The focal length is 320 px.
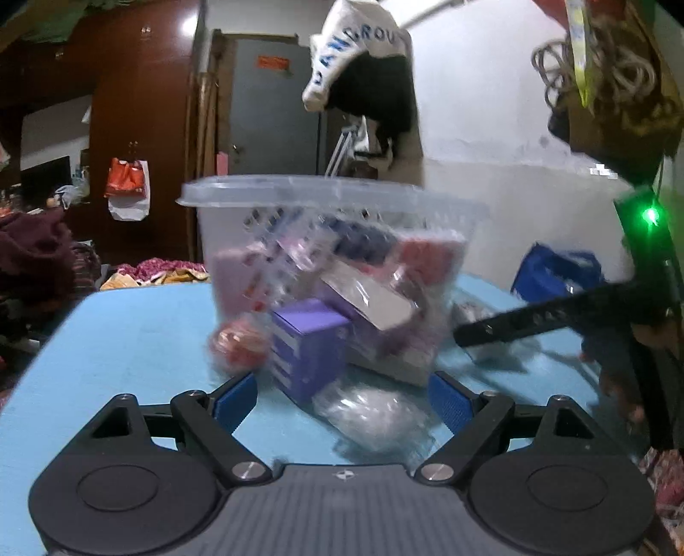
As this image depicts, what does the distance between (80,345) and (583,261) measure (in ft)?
3.01

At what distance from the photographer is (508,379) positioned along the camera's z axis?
0.766ft

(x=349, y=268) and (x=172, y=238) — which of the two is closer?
(x=349, y=268)

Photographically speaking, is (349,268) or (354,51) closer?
(349,268)

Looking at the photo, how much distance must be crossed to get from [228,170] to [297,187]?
247.4cm

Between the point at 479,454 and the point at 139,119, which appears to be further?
the point at 139,119

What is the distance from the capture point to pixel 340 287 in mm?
202

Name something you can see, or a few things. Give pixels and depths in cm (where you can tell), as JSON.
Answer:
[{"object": "clear wrapped packet", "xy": [372, 415]}, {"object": "purple box", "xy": [308, 342], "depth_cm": 18.1}]

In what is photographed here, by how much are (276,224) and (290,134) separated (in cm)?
254.7

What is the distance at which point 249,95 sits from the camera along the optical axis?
81.67 inches

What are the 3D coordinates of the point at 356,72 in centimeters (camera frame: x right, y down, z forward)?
(5.8, -90.8, 101.2)

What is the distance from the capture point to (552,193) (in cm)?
66.3

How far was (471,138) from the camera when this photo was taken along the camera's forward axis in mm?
913

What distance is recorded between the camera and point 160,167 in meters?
1.83

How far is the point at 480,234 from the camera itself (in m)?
0.95

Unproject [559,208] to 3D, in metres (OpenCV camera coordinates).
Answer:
(0.561, -0.245, 0.652)

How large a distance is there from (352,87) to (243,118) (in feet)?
5.00

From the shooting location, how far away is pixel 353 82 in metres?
1.03
